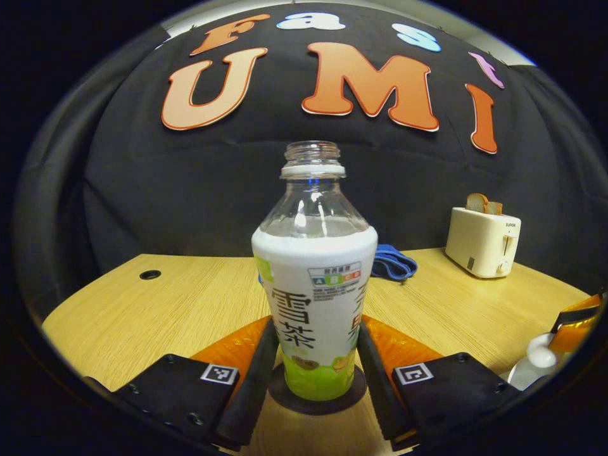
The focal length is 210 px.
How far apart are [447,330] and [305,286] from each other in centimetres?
26.2

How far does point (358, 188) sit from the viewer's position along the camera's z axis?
454 mm

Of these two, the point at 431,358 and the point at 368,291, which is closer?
the point at 431,358

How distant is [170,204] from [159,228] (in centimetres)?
8.9

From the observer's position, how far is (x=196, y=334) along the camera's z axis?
0.206 m

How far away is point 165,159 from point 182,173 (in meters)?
0.077

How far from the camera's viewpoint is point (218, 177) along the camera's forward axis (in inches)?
17.19

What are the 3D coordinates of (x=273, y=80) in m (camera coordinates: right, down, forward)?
(-0.081, -0.415, 0.372)

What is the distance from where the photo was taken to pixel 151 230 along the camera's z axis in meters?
0.463

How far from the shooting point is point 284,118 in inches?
15.85

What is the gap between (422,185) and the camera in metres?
0.461

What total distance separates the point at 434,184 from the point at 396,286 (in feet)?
1.099

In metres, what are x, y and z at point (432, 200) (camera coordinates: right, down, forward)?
(0.348, -0.087, 0.466)

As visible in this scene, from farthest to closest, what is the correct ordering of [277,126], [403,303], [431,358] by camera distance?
[277,126], [403,303], [431,358]

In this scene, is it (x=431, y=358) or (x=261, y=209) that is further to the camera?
(x=261, y=209)

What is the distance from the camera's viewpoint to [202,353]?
3.30 inches

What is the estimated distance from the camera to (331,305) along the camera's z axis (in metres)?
0.088
